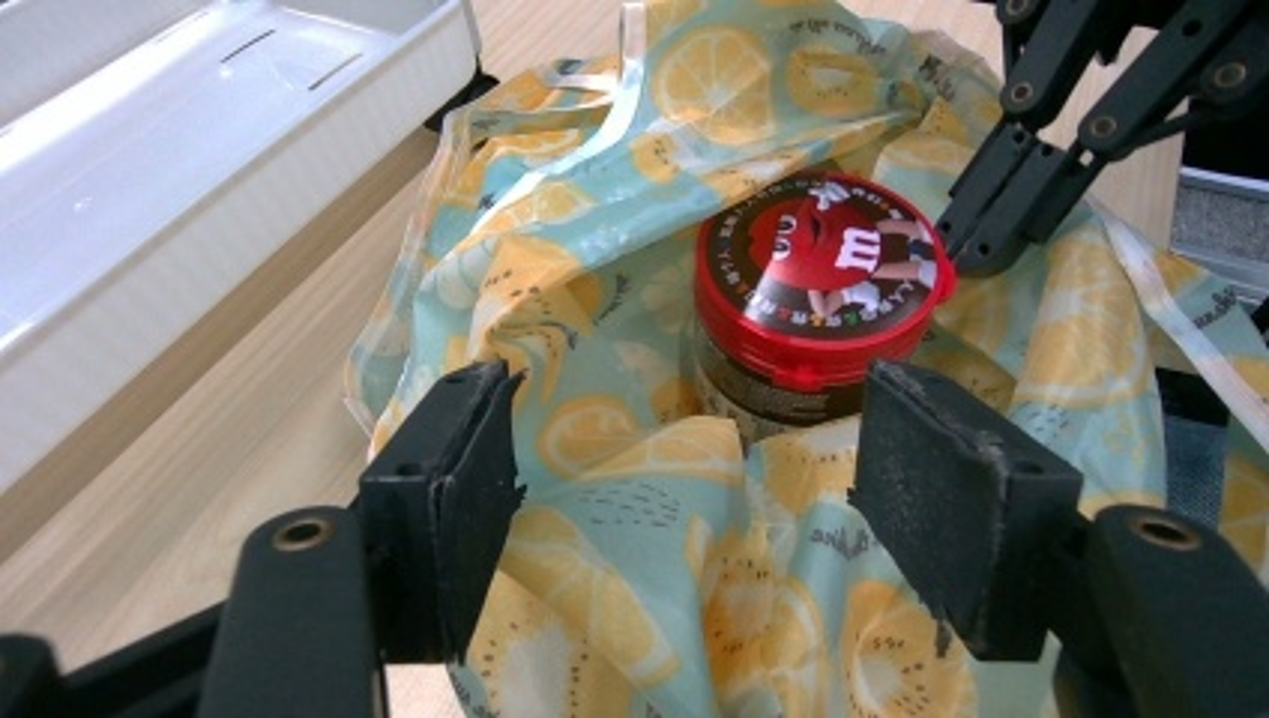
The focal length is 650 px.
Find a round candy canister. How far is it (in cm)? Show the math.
Location: (827, 276)
Edges: (698, 326), (947, 262)
Size in pixels = sqrt((947 - 698)**2 + (326 - 262)**2) = 257 px
True size ~ 6.6 cm
Distance from the camera = focal length * true size / size in pixels = 650 * 6.6 / 257 = 16.7 cm
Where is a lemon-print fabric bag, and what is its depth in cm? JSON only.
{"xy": [635, 133], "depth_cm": 21.0}
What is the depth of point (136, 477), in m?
0.234
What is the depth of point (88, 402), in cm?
20.2
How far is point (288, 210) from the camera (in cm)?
23.8
